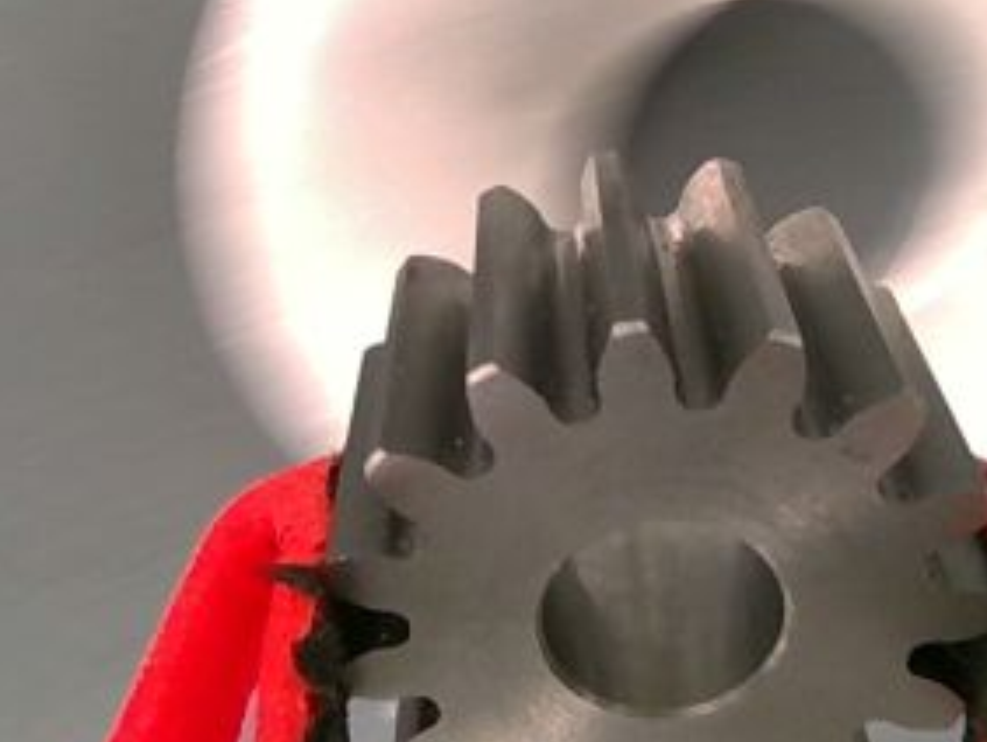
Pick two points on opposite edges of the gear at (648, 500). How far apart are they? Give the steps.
Physical size ~ 3.9 cm
Opposite edges: (332, 542), (967, 458)
Size in the image = sqrt((967 - 332)**2 + (542 - 458)**2) = 641 px
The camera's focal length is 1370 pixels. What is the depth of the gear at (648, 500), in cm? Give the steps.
Depth = focal length * physical size / size in the image = 1370 * 3.9 / 641 = 8.3 cm
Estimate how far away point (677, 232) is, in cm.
9.3
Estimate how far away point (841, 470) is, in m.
0.080
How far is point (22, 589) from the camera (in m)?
0.198
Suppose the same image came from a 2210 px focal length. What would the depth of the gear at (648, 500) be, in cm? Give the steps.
Depth = focal length * physical size / size in the image = 2210 * 3.9 / 641 = 13.4 cm
